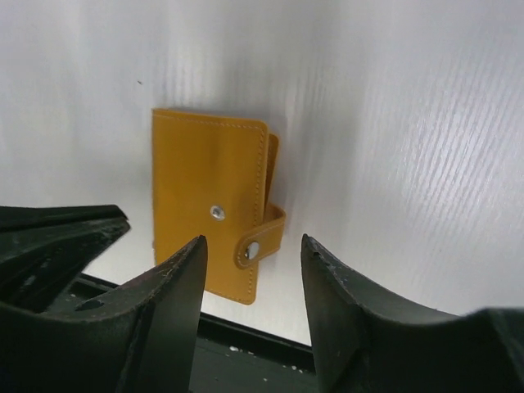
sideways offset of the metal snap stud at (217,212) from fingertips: 21 mm to the left.
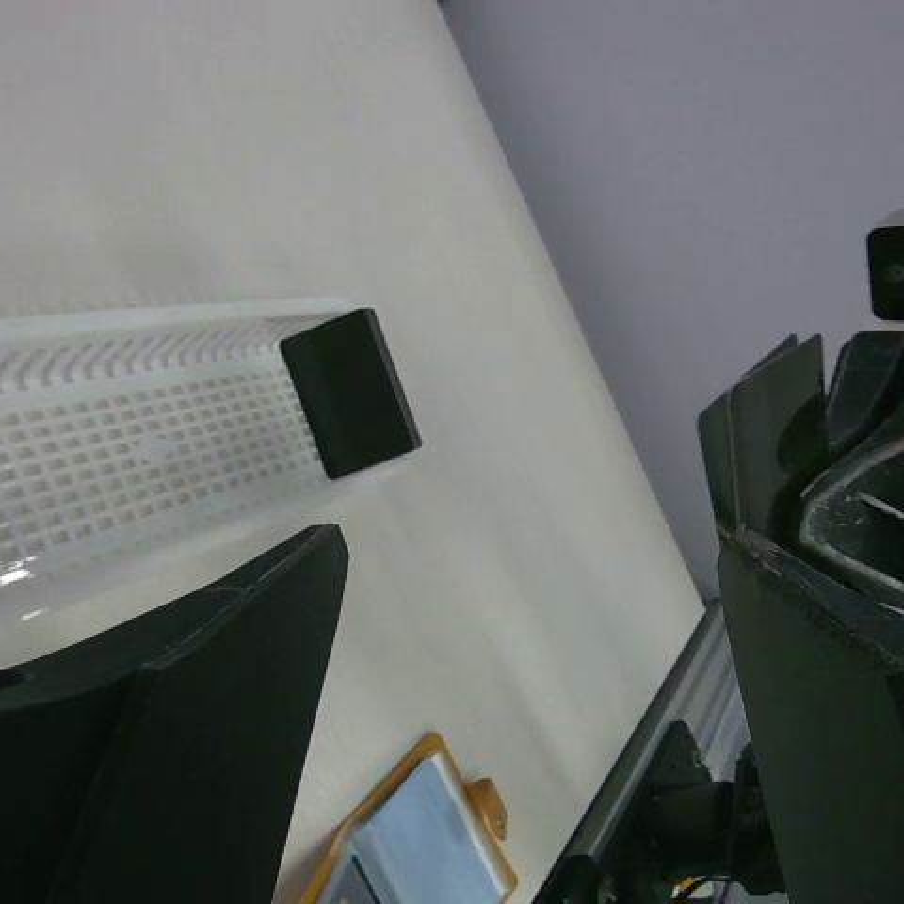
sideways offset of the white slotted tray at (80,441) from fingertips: 193 mm to the left.
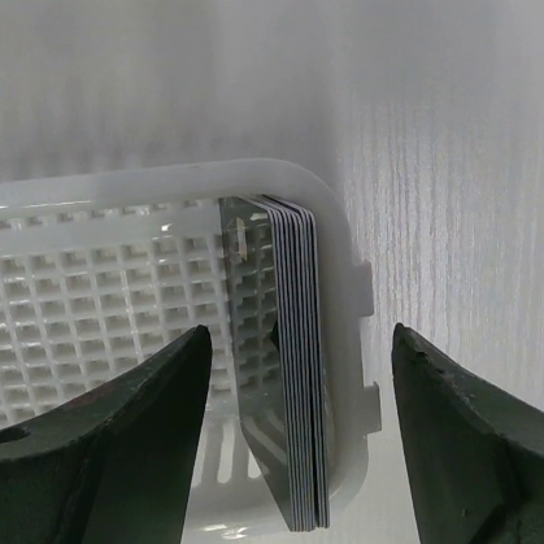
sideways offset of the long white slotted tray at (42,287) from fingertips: 82 mm to the left.
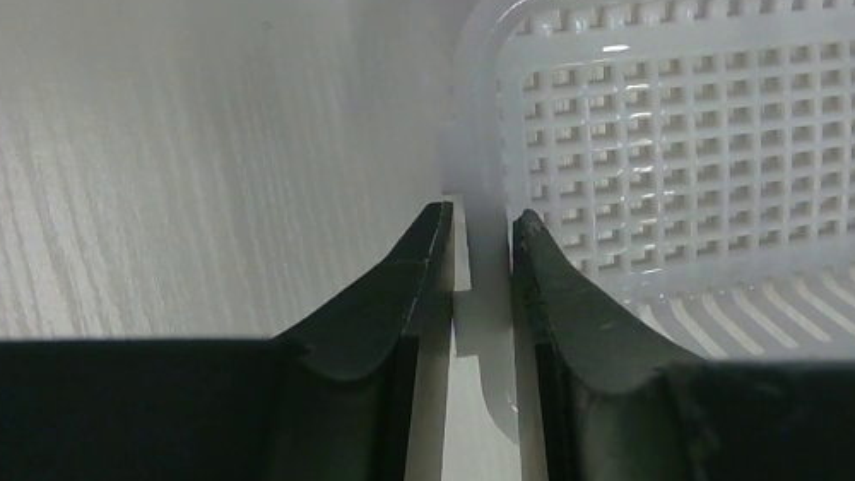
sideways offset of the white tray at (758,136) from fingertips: 77 mm to the right.
